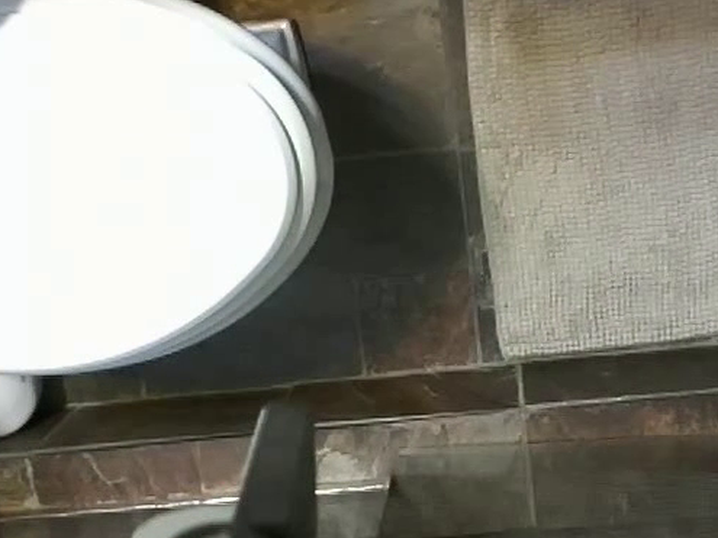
How far into the scene is the spot at (x=12, y=94), counting from the camera? Answer in meters. Roughly is fine. -> 1.0 m
Quick one: depth of the spot at (x=656, y=132)? Answer in meters. Roughly is fine. -> 1.3 m
If I'm looking through this camera, how far away is the spot at (x=633, y=200)? Answer in meters. Roughly is fine. -> 1.3 m
How far away from the viewer does the spot at (x=549, y=298) sit? Answer in meters. Roughly is fine. -> 1.3 m
Guess how far the spot at (x=602, y=231) is from the lens. Answer in meters. Roughly is fine. -> 1.3 m
From this vantage point, how far off is the spot at (x=624, y=108)? Answer in meters. Roughly is fine. -> 1.3 m
Estimate how far from the lens the spot at (x=451, y=290) is. Answer in meters. Roughly is fine. -> 1.4 m
